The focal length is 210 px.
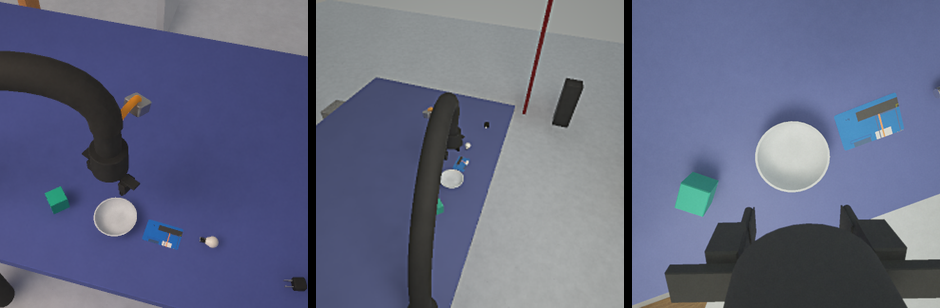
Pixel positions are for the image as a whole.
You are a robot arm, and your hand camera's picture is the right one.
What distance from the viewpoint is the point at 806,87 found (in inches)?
11.07

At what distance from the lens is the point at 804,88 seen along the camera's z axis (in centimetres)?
28.2

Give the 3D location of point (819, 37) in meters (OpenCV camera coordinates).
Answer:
(0.041, -0.145, 0.264)

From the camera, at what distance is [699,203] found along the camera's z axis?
28.5 cm

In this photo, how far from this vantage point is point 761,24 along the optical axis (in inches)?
10.19

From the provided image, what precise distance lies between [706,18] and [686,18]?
2.5cm

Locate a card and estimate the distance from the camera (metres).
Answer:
[869, 122], 0.295 metres

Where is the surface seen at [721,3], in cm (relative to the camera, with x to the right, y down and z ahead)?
(-7.8, -18.2, 25.1)

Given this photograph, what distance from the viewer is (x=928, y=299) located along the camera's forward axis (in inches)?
53.54

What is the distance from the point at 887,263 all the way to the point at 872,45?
0.259 metres

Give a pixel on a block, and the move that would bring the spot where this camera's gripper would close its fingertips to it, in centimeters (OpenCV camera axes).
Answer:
(696, 194), offset (-12.9, 0.8, 12.9)

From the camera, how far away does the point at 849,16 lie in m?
0.258

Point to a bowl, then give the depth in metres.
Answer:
(792,156), 0.306 metres

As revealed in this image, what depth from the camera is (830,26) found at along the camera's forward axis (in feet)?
0.856

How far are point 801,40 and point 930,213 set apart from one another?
1277 mm

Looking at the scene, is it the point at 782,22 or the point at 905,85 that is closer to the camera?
the point at 782,22

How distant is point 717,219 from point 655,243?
0.120 m

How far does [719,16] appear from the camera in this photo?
255 millimetres
